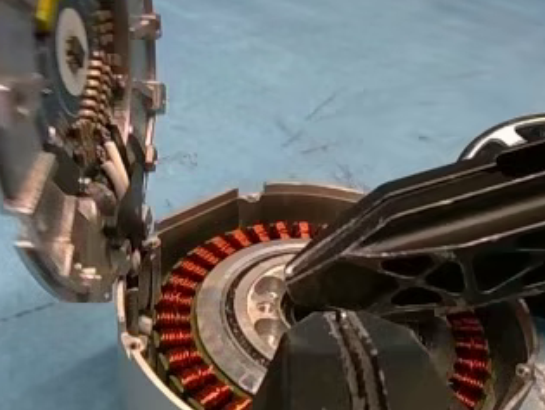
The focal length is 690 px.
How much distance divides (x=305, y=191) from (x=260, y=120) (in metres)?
0.121

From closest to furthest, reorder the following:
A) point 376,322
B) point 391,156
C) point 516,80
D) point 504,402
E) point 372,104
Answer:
point 376,322, point 504,402, point 391,156, point 372,104, point 516,80

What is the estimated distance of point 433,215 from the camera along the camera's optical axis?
14.3cm

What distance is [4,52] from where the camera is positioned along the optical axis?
9.7cm

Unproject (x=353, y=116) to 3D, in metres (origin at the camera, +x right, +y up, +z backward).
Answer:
(0.037, 0.039, -0.318)

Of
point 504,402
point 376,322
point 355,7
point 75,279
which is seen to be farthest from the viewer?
point 355,7

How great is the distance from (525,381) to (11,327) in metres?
0.129

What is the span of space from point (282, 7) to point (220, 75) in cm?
11.8

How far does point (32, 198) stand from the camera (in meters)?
0.101

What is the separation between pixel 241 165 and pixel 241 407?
150 mm

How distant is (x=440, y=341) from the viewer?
0.155 m

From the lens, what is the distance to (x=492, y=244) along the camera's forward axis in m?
0.134

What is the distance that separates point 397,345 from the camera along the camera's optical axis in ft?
0.275

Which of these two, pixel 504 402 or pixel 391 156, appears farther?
pixel 391 156

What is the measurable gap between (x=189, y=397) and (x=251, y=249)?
0.050 meters

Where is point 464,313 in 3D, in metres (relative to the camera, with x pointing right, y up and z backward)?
(0.046, -0.026, -0.163)

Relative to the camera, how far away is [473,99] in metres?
0.346

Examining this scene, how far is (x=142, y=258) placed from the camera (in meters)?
0.157

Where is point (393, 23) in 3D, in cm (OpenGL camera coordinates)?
(7.5, 11.1, -43.7)

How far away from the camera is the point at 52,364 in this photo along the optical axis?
0.561 feet

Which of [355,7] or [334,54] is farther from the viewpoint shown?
[355,7]

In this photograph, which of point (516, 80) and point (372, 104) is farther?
point (516, 80)

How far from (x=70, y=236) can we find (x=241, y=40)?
28.7cm
